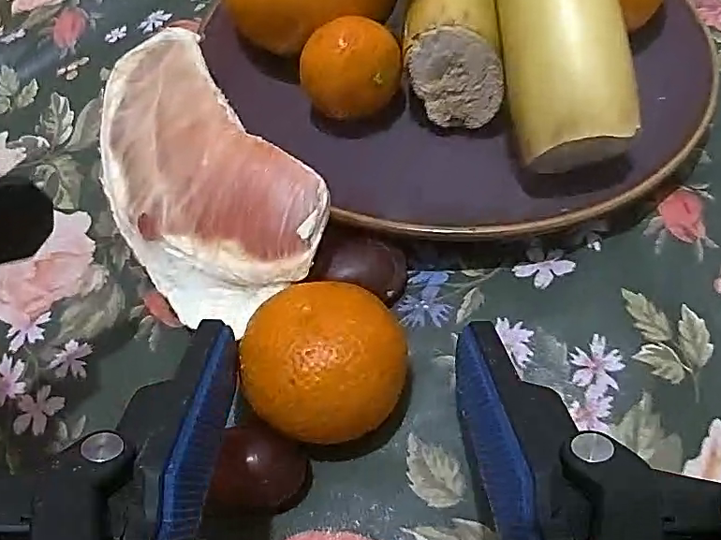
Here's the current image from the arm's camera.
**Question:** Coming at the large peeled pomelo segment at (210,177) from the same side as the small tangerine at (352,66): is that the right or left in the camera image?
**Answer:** right

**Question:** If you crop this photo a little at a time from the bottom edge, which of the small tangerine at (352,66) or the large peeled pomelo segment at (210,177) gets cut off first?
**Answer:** the large peeled pomelo segment

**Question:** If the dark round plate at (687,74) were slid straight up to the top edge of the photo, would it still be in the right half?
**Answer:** yes

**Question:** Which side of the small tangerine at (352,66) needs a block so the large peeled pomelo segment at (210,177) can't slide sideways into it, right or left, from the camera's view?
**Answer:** left

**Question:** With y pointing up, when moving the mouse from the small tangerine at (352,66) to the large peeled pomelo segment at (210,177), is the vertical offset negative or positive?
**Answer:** negative

